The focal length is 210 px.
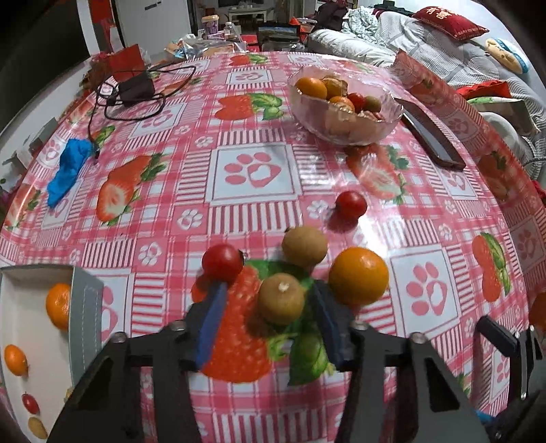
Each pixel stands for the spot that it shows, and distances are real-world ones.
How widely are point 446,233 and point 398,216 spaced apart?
59 millimetres

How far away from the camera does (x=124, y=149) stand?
7.70 inches

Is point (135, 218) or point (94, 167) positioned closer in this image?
point (135, 218)

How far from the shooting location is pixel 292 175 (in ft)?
0.547

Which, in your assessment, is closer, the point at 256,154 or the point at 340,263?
the point at 340,263

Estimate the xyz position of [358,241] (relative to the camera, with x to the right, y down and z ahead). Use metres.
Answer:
(0.064, 0.006, 0.138)

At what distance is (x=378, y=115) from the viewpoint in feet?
0.588

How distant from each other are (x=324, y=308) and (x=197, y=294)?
77mm

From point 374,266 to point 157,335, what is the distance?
107 millimetres

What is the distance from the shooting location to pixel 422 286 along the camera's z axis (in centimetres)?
12.0

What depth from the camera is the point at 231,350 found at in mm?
106

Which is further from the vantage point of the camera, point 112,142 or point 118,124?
point 118,124

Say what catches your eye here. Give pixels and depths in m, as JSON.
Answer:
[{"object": "strawberry tablecloth", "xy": [253, 170], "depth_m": 0.169}, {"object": "brownish-green fruit", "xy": [281, 298], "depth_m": 0.100}]

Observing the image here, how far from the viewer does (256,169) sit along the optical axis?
0.170m

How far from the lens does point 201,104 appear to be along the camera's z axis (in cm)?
23.2

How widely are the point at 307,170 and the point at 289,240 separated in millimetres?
80

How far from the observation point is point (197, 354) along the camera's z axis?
0.064 meters

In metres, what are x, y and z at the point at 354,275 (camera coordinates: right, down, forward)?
(0.044, 0.022, 0.100)
